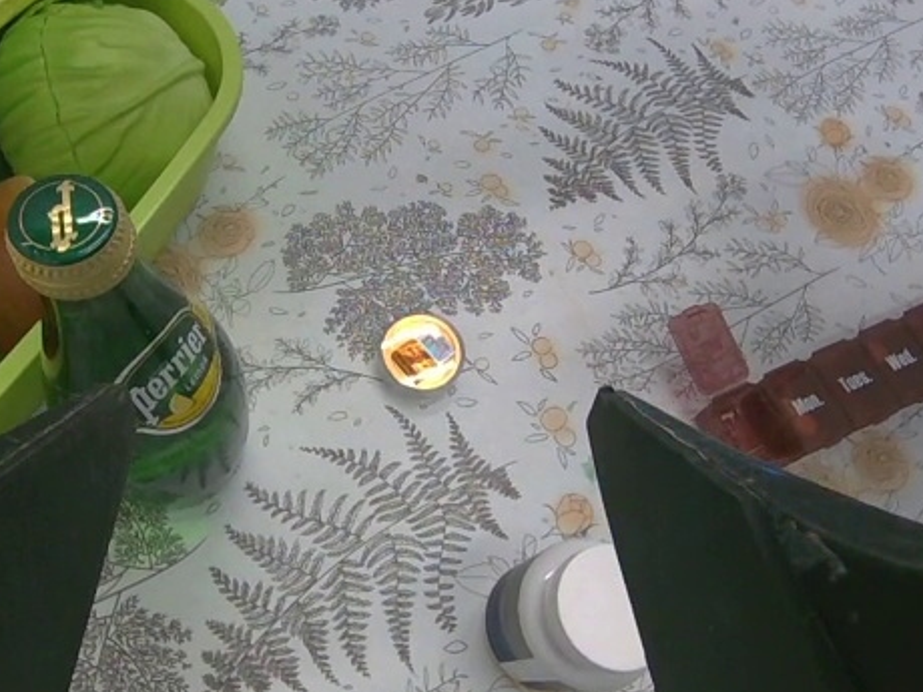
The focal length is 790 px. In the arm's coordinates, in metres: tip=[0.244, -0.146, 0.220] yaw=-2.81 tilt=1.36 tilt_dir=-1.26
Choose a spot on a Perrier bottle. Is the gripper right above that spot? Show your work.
Perrier bottle: pixel (119, 323)
Going straight down, the gripper lands at: (317, 580)
Error right in the picture ≈ -0.059 m
Error up in the picture ≈ 0.039 m
Picture right, in the arm's axes = (cos(yaw), sin(yaw)) = (cos(-2.81), sin(-2.81)) = (-0.946, -0.326)
Picture up, in the arm's axes = (-sin(yaw), cos(yaw)) = (0.326, -0.946)
Move = error right × picture right + error up × picture up = -0.059 × (-0.946, -0.326) + 0.039 × (0.326, -0.946) = (0.069, -0.018) m
Goal = tip + move = (0.244, -0.146) + (0.069, -0.018) = (0.313, -0.164) m
Length of the move = √(0.069² + (-0.018)²) = 0.071 m
Lined up (within 0.02 m)? 0.071 ≥ 0.02, so no
